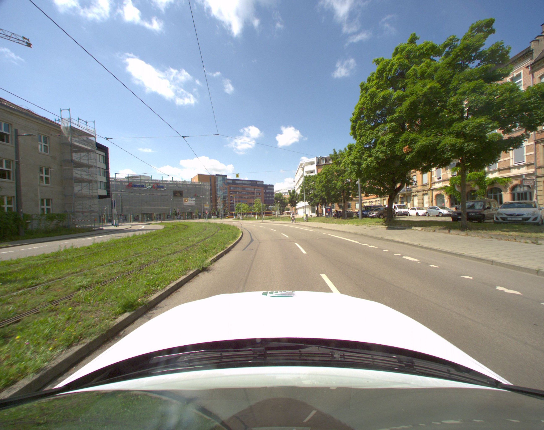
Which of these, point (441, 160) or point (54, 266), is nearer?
point (54, 266)

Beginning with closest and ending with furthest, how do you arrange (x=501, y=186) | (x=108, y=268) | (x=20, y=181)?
(x=108, y=268)
(x=20, y=181)
(x=501, y=186)

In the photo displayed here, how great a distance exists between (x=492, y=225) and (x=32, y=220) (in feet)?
115

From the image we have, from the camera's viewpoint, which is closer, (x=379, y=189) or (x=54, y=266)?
(x=54, y=266)

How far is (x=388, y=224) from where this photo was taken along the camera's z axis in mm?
17092

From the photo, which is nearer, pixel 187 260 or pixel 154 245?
pixel 187 260

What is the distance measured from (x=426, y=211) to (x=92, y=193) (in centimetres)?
4703

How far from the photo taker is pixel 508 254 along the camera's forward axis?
6.32m

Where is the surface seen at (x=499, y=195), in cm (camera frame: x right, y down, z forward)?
(2617, -209, 2385)

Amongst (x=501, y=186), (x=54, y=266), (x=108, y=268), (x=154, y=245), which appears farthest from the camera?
(x=501, y=186)

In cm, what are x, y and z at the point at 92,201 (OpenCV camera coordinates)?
(-2401, -163, 2662)

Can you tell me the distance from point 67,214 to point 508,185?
51019 mm

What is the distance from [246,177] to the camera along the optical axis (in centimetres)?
2181

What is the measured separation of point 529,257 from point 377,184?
40.1 ft

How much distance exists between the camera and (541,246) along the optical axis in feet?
22.2

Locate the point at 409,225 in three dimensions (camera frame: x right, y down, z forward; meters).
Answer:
(9.58, 0.84, 14.53)

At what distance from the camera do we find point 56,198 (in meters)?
23.7

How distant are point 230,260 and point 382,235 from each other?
10.1 m

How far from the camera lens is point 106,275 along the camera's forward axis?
16.3 ft

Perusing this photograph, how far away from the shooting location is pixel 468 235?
9761 millimetres

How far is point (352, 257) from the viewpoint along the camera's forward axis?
23.5 feet

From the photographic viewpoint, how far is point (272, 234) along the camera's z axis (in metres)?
17.3

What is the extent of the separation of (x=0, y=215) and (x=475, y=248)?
2845 cm
